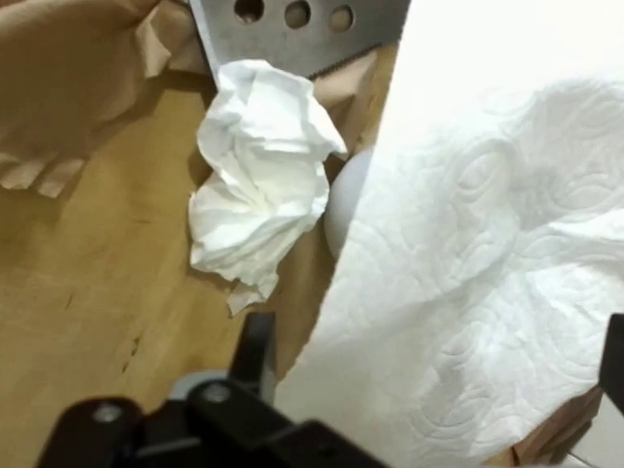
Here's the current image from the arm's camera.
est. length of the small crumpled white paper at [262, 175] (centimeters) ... 8.8
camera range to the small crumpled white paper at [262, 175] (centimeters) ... 24.0
